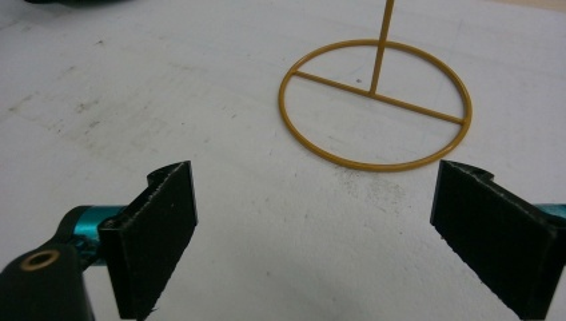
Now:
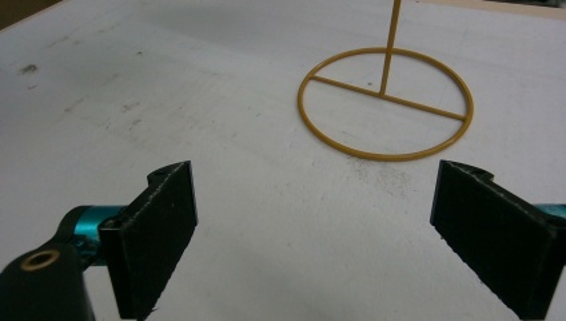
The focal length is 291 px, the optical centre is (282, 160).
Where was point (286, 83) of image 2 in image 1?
[266, 79]
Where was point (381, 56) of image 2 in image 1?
[371, 50]
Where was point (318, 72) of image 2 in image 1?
[301, 67]
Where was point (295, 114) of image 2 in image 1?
[276, 115]
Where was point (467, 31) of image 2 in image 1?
[462, 22]
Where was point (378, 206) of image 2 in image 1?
[370, 226]
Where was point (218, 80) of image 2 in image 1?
[189, 76]
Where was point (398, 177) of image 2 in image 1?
[391, 190]
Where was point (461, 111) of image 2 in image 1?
[458, 113]
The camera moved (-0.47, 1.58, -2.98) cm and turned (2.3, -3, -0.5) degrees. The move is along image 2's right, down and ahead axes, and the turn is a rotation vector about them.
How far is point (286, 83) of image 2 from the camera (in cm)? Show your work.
In image 1: (266, 79)
Lens distortion: small
Without the rotation = (266, 79) rotated by (-2.3, 3, 0.5) degrees = (282, 91)
Disparity in y = 91 - 83 = 8 px, too small to triangulate
Depth: about 30.7 cm
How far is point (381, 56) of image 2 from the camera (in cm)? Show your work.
In image 1: (371, 50)
Lens distortion: small
Without the rotation = (371, 50) rotated by (-2.3, 3, 0.5) degrees = (387, 62)
Disparity in x = 387 - 381 = 6 px, too small to triangulate
Depth: about 31.7 cm
